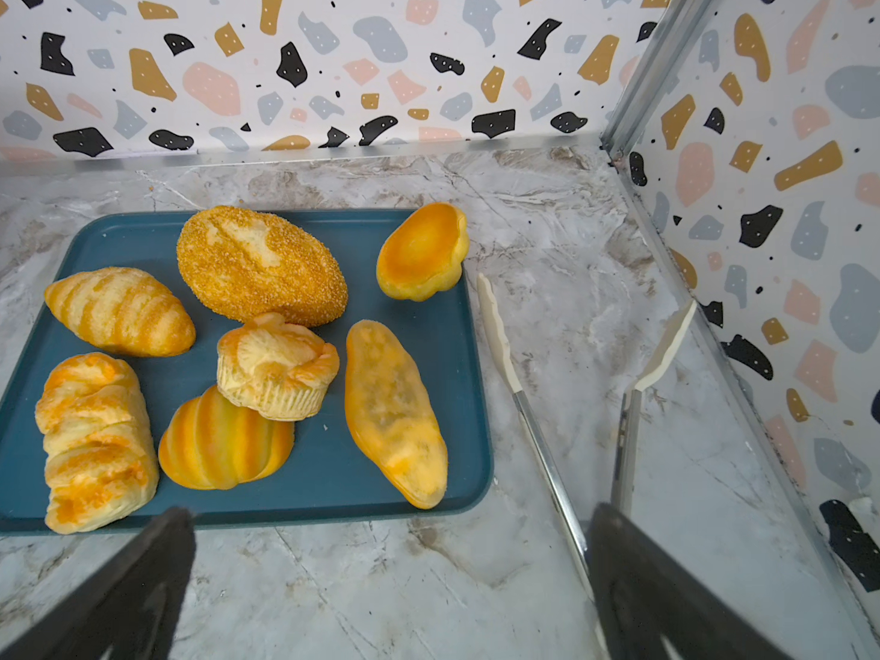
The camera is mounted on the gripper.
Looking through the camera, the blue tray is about 30.1 centimetres away.
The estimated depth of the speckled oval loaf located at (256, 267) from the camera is 33.0 centimetres.
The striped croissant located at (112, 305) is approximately 6.6 centimetres in width.
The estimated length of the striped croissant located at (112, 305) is 11.0 centimetres.
